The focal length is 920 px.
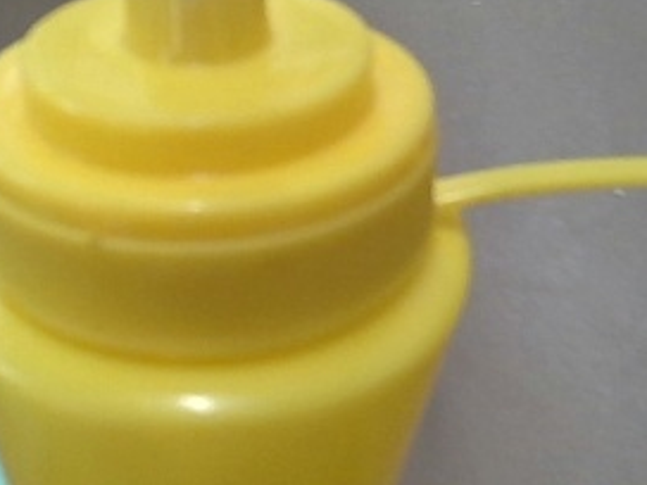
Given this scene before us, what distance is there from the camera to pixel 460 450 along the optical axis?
0.876ft

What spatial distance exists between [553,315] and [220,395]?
0.756ft

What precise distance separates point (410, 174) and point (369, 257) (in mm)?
114

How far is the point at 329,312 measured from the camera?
66 mm

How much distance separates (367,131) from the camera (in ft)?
0.224

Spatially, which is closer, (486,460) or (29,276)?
(29,276)

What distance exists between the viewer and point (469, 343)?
281 mm

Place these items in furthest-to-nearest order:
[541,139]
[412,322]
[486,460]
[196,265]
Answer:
[541,139], [486,460], [412,322], [196,265]

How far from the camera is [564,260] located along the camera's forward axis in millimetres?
287

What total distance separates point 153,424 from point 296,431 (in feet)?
0.033

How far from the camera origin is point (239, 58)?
65 mm

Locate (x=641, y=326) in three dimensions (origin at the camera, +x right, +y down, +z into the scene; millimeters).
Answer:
(94, 25, 273)

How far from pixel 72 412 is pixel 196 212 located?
0.016 meters

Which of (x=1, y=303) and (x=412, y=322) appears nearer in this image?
(x=1, y=303)

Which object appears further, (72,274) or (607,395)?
(607,395)

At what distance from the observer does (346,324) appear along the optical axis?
68 mm

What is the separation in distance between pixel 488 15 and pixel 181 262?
293 millimetres

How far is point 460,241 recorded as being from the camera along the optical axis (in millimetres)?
265

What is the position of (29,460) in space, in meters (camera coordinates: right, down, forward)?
(-0.021, 0.016, 0.066)

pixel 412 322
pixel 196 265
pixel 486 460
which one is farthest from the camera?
pixel 486 460

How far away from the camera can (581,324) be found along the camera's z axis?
0.907 feet

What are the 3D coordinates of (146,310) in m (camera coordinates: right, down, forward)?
(-0.012, 0.004, 0.060)
